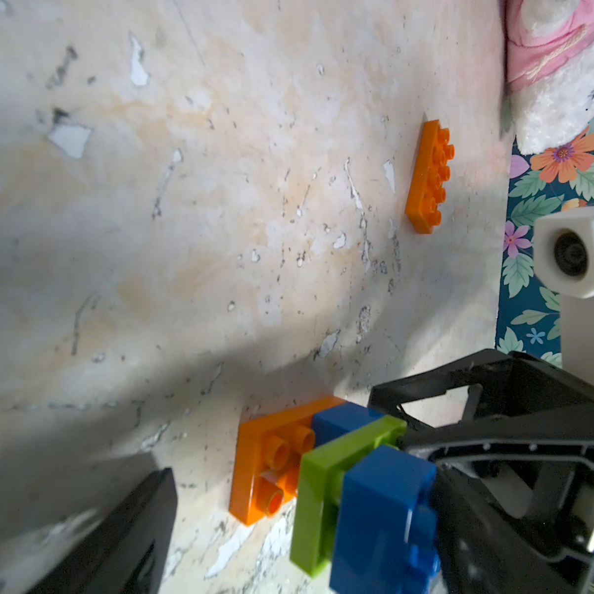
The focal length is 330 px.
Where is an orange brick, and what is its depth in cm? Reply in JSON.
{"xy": [431, 172], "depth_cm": 22.1}
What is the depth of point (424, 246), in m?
0.252
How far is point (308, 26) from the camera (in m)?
0.127
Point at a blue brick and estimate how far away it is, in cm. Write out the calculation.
Pixel: (385, 560)
Edge pixels: (338, 519), (436, 519)
Span in the image = 436 - 338 = 98 px
True span ≈ 2.6 cm
Depth = focal length · true span / span in the image = 330 · 2.6 / 98 = 8.8 cm
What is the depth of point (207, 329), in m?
0.104
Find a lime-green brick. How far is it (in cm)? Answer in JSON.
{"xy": [329, 461], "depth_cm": 10.0}
